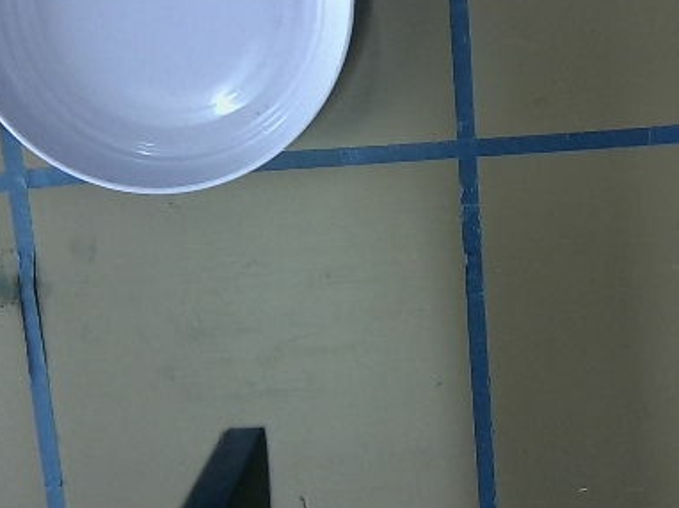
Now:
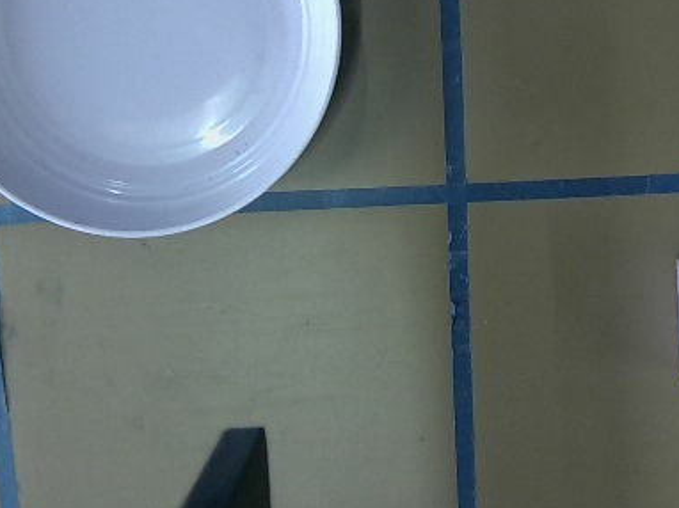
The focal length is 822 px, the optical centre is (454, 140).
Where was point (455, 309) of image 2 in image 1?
[468, 259]
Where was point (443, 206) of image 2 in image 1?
[454, 161]
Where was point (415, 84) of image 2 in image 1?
[425, 44]
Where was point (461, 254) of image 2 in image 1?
[472, 207]
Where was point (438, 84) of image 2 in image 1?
[447, 44]
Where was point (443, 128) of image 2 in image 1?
[453, 86]
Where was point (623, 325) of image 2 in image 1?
[628, 272]
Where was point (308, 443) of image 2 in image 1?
[331, 390]
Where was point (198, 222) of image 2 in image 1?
[223, 179]
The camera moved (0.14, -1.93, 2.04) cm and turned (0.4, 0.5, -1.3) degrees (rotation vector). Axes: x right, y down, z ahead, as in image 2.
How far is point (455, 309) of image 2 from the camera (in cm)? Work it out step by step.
Same point in image 1: (468, 259)
Lens distortion: small
Without the rotation = (468, 259) rotated by (-0.4, -0.5, 1.3) degrees = (458, 265)
Shift in y = 265 − 309 = -44 px
Pixels from centre = 265 − 140 = 125 px
Depth = (focal length × move down − pixels from centre × move ahead) ÷ shift = (822 × (-1.93) − 125 × 2.04) ÷ (-44) = (-1586.46 − 255) ÷ (-44) = -1841.46 ÷ (-44) = 41.9 cm
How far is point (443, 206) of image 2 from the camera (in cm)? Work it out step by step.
Same point in image 1: (454, 161)
Lens distortion: small
Without the rotation = (454, 161) rotated by (-0.4, -0.5, 1.3) degrees = (446, 167)
Shift in y = 167 − 206 = -39 px
Pixels from centre = 167 − 140 = 27 px
Depth = (focal length × move down − pixels from centre × move ahead) ÷ shift = (822 × (-1.93) − 27 × 2.04) ÷ (-39) = (-1586.46 − 55.08) ÷ (-39) = -1641.54 ÷ (-39) = 42.1 cm
